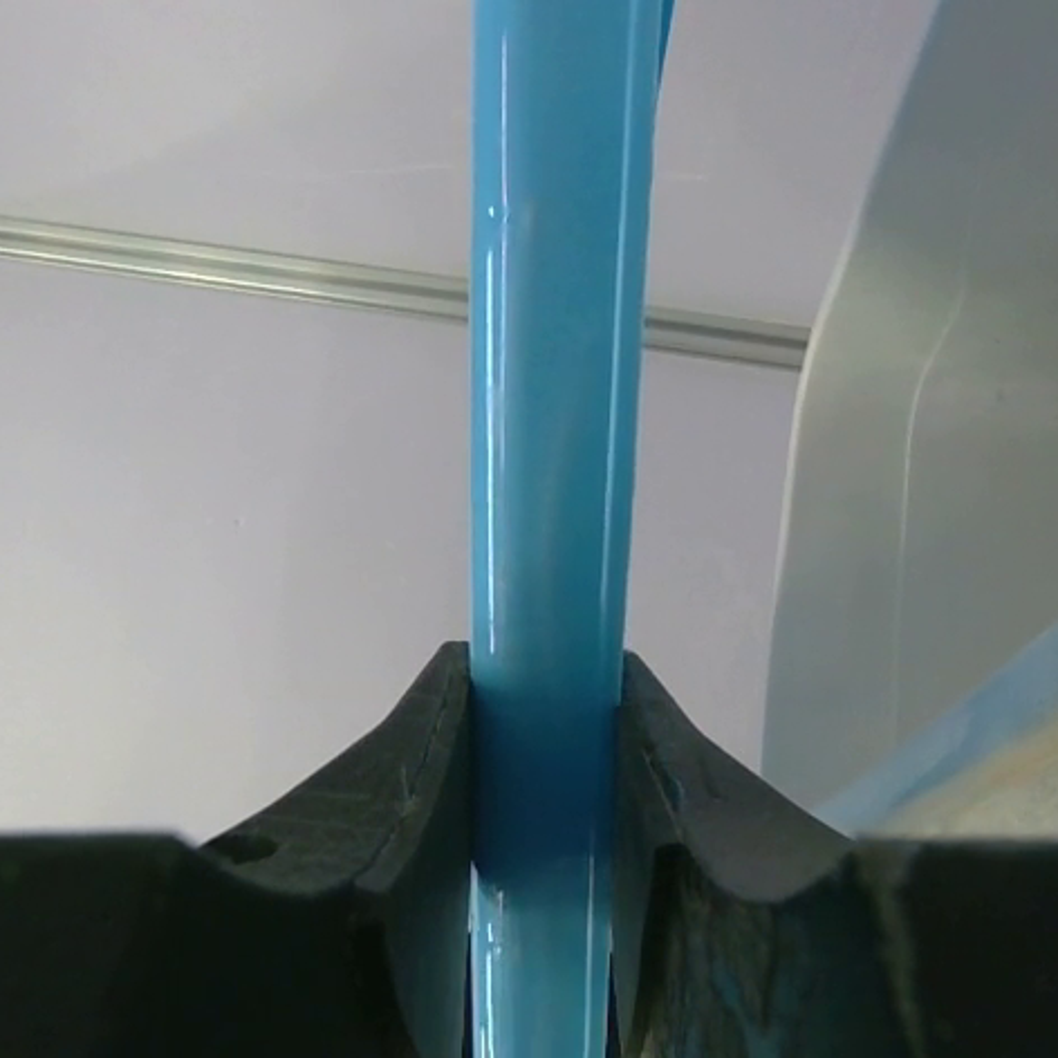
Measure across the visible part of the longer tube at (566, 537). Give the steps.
True span ≈ 1.9 cm
Opposite edges: (473, 533), (627, 540)
Span in the image = √((627 − 473)² + (540 − 533)²) = 154 px
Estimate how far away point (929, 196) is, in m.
0.331
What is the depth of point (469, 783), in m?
0.121
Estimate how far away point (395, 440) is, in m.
0.827
